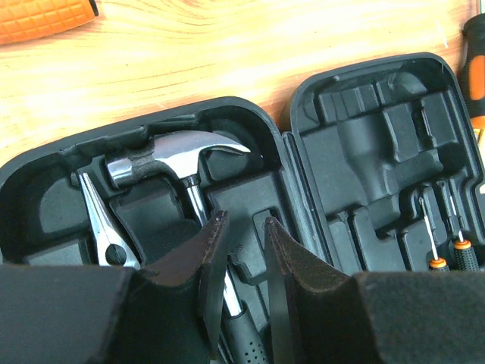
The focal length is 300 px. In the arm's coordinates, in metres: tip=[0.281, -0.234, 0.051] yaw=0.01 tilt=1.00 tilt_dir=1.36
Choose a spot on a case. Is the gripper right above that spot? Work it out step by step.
Case: at (380, 136)
Where the gripper would land: (237, 220)
Gap right in the picture ≈ 0.108 m
Gap up in the picture ≈ 0.061 m
Picture right, in the arm's axes = (cos(yaw), sin(yaw)) = (cos(0.01), sin(0.01)) = (1.000, 0.010)
Picture up, in the arm's axes = (-sin(yaw), cos(yaw)) = (-0.010, 1.000)
Move = gap right * picture right + gap up * picture up = 0.108 * (1.000, 0.010) + 0.061 * (-0.010, 1.000) = (0.107, 0.062) m
Target = tip + move = (0.281, -0.234) + (0.107, 0.062) = (0.388, -0.172) m
Length of the move = sqrt(0.107^2 + 0.062^2) = 0.124 m
Lined up (within 0.02 m)? 0.124 >= 0.02, so no
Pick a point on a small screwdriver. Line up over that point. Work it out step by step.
Small screwdriver: at (438, 265)
Where the gripper would land: (237, 220)
Gap right in the picture ≈ 0.155 m
Gap up in the picture ≈ -0.030 m
Picture right, in the arm's axes = (cos(yaw), sin(yaw)) = (cos(0.01), sin(0.01)) = (1.000, 0.010)
Picture up, in the arm's axes = (-sin(yaw), cos(yaw)) = (-0.010, 1.000)
Move = gap right * picture right + gap up * picture up = 0.155 * (1.000, 0.010) + (-0.030) * (-0.010, 1.000) = (0.155, -0.028) m
Target = tip + move = (0.281, -0.234) + (0.155, -0.028) = (0.436, -0.262) m
Length of the move = sqrt(0.155^2 + (-0.028)^2) = 0.158 m
Lined up already (within 0.02 m)? 0.158 >= 0.02, so no
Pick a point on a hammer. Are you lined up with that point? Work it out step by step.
Hammer: at (172, 153)
Where the gripper would land: (237, 220)
Gap right in the picture ≈ -0.036 m
Gap up in the picture ≈ 0.034 m
Picture right, in the arm's axes = (cos(yaw), sin(yaw)) = (cos(0.01), sin(0.01)) = (1.000, 0.010)
Picture up, in the arm's axes = (-sin(yaw), cos(yaw)) = (-0.010, 1.000)
Move = gap right * picture right + gap up * picture up = -0.036 * (1.000, 0.010) + 0.034 * (-0.010, 1.000) = (-0.036, 0.034) m
Target = tip + move = (0.281, -0.234) + (-0.036, 0.034) = (0.245, -0.200) m
Length of the move = sqrt((-0.036)^2 + 0.034^2) = 0.050 m
Lined up (within 0.02 m)? 0.050 >= 0.02, so no
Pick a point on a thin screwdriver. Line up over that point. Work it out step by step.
Thin screwdriver: at (472, 76)
Where the gripper would land: (237, 220)
Gap right in the picture ≈ 0.213 m
Gap up in the picture ≈ 0.127 m
Picture right, in the arm's axes = (cos(yaw), sin(yaw)) = (cos(0.01), sin(0.01)) = (1.000, 0.010)
Picture up, in the arm's axes = (-sin(yaw), cos(yaw)) = (-0.010, 1.000)
Move = gap right * picture right + gap up * picture up = 0.213 * (1.000, 0.010) + 0.127 * (-0.010, 1.000) = (0.212, 0.129) m
Target = tip + move = (0.281, -0.234) + (0.212, 0.129) = (0.493, -0.105) m
Length of the move = sqrt(0.212^2 + 0.129^2) = 0.248 m
Lined up already (within 0.02 m)? 0.248 >= 0.02, so no
